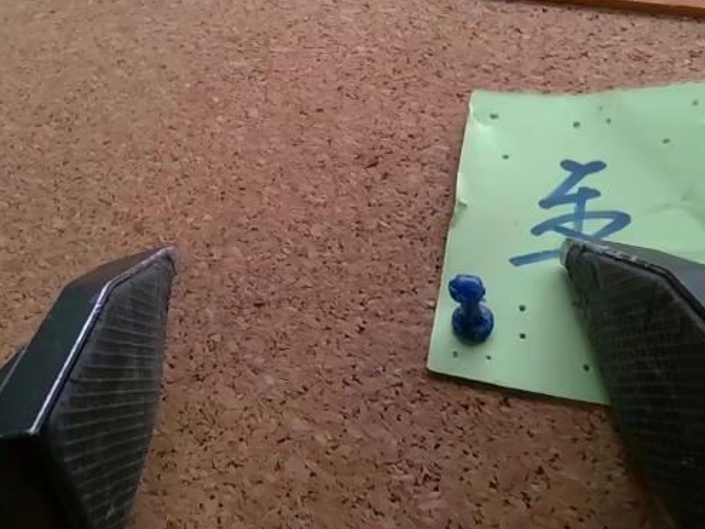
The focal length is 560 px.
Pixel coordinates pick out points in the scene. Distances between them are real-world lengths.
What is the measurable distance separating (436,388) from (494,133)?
6.5 cm

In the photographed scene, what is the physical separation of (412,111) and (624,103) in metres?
0.05

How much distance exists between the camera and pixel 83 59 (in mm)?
167

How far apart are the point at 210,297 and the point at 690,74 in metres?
0.12

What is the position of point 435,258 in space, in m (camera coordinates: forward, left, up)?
(0.115, -0.017, 0.001)

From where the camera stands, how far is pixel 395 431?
0.10m

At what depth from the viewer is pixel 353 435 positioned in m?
0.10

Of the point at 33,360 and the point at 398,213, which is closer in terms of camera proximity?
the point at 33,360

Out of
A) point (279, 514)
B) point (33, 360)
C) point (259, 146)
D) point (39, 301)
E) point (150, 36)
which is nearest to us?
point (33, 360)

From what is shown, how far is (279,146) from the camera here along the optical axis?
0.14 metres

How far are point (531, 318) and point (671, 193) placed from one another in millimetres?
43

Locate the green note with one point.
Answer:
[600,234]

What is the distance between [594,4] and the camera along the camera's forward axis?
16.0 cm

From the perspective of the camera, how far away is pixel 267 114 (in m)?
0.14

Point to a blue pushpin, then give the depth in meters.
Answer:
(470, 310), 0.098 meters

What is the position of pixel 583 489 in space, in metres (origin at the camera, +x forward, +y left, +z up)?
(0.088, -0.035, -0.034)

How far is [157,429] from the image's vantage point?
9.8cm

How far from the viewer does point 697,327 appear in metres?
0.07

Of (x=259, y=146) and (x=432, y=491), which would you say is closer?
(x=432, y=491)
